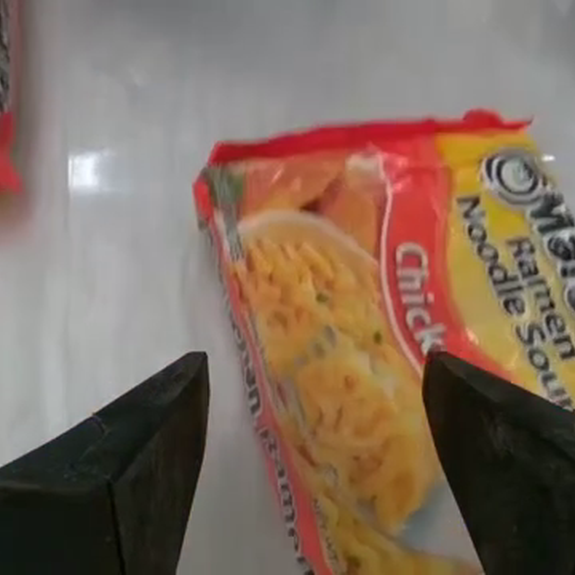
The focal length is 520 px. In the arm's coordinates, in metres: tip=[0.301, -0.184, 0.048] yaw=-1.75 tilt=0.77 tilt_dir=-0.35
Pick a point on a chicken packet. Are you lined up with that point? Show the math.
Chicken packet: at (356, 320)
Spot straight below the gripper: (307, 394)
Gap right in the picture ≈ 0.014 m
Gap up in the picture ≈ 0.019 m
Picture right, in the arm's axes = (cos(yaw), sin(yaw)) = (cos(-1.75), sin(-1.75)) = (-0.178, -0.984)
Picture up, in the arm's axes = (-sin(yaw), cos(yaw)) = (0.984, -0.178)
Move = gap right * picture right + gap up * picture up = 0.014 * (-0.178, -0.984) + 0.019 * (0.984, -0.178) = (0.016, -0.017) m
Target = tip + move = (0.301, -0.184) + (0.016, -0.017) = (0.317, -0.201) m
Length of the move = sqrt(0.016^2 + (-0.017)^2) = 0.023 m
Lined up (within 0.02 m)? 0.023 >= 0.02, so no
